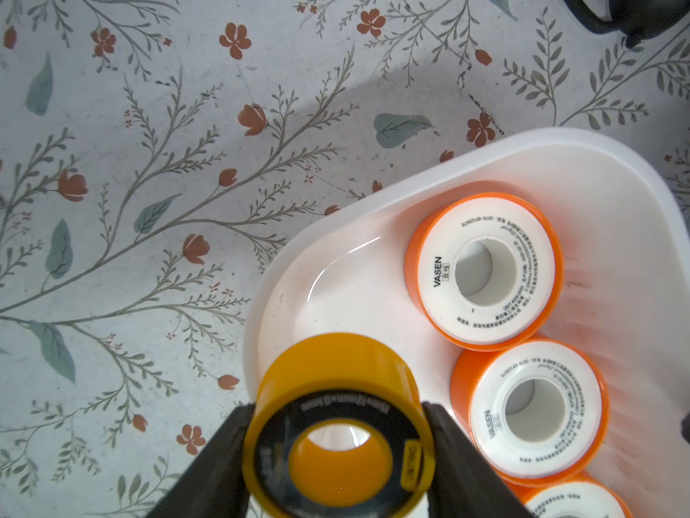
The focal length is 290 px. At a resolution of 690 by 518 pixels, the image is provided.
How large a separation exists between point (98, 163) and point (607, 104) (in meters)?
0.28

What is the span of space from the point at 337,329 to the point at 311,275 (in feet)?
0.10

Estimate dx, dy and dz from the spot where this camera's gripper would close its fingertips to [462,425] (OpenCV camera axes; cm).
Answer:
(6.3, 3.5, 6.1)

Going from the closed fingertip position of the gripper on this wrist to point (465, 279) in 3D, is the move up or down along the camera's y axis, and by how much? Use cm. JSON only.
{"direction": "up", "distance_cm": 3.9}

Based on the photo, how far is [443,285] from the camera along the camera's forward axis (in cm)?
13.9

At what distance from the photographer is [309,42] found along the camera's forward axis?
6.00 inches

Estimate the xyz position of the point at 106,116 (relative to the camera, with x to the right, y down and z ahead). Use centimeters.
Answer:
(-12.7, -7.1, 15.4)

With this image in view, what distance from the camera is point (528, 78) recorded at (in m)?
0.15

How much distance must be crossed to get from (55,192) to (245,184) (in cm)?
10.3

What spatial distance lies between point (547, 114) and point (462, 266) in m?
0.09

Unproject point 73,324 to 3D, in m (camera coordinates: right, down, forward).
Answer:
(-0.152, 0.034, 0.163)

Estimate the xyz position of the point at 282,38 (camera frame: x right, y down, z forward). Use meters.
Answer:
(-0.033, -0.109, 0.152)

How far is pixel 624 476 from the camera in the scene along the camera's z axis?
15.2cm

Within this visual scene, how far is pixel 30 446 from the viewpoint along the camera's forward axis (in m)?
0.17

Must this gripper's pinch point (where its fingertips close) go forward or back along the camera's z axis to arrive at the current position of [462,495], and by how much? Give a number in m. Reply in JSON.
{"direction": "back", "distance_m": 0.031}

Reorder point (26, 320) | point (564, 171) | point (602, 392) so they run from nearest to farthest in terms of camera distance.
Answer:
point (564, 171) → point (602, 392) → point (26, 320)

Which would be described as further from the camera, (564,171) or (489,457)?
(489,457)

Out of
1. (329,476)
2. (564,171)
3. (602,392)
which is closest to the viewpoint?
(329,476)

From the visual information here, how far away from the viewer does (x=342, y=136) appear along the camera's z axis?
6.14 inches

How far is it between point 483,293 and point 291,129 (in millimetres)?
130

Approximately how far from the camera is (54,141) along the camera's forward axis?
15.5cm

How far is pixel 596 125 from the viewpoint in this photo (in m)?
0.16

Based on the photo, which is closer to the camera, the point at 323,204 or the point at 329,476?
the point at 329,476

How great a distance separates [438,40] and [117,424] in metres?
0.27

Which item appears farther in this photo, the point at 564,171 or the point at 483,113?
the point at 483,113

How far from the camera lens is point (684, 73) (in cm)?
15.4

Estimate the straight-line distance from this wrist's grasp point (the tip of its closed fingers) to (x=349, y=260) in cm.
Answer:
8.1
